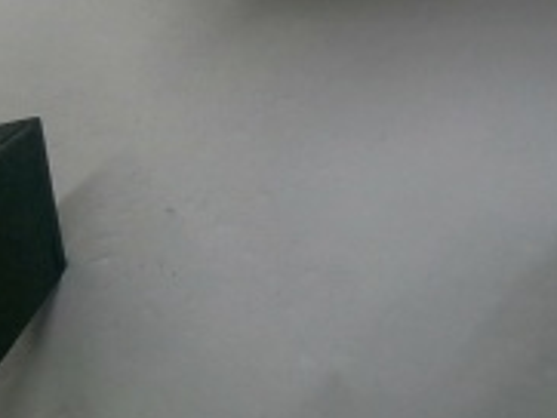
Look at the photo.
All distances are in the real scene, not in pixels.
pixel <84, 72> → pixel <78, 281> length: 34 mm
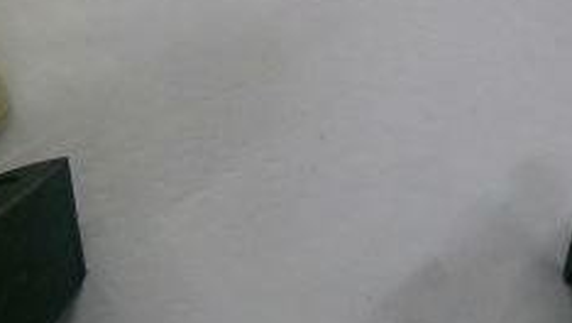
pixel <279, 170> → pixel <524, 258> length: 50 mm
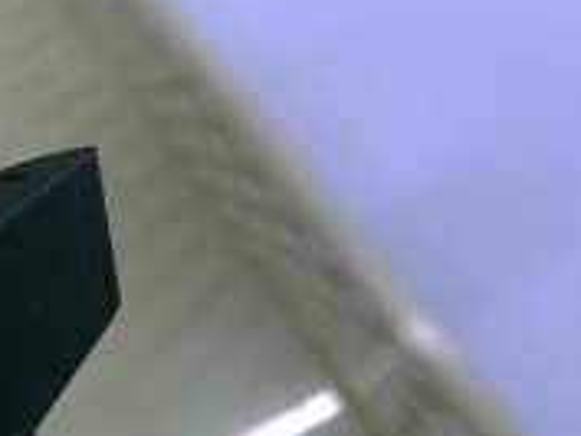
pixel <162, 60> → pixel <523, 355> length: 127 mm
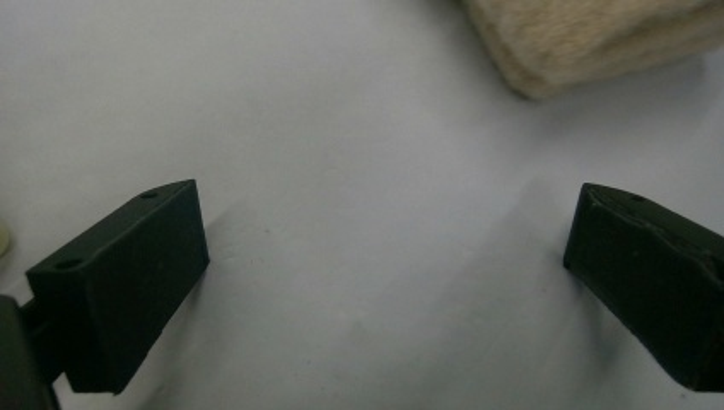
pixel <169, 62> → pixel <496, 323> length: 126 mm
